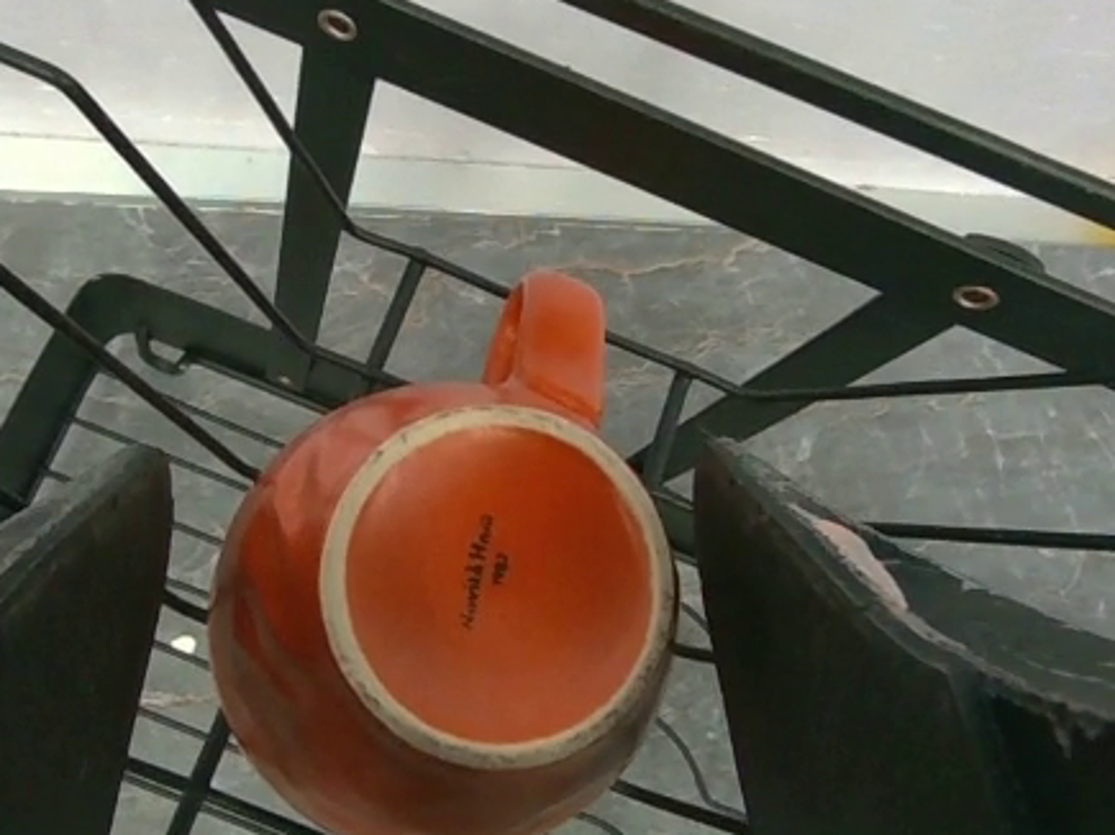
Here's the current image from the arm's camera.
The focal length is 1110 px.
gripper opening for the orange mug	53 mm
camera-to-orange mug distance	116 mm
